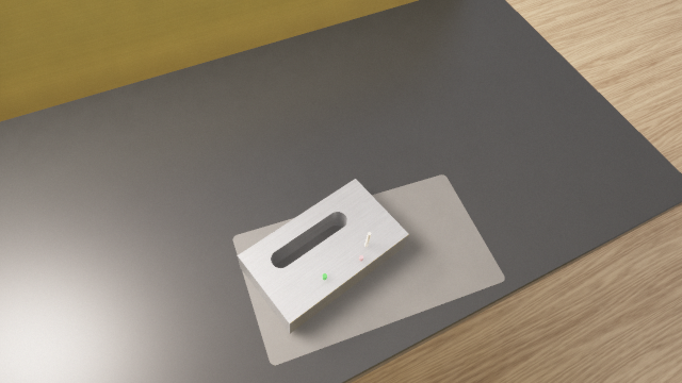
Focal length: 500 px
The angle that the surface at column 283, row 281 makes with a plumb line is 90 degrees.
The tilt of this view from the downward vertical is 32 degrees.
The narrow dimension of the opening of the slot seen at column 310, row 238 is 3 centimetres.
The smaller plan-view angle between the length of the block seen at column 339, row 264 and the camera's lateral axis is 39 degrees.
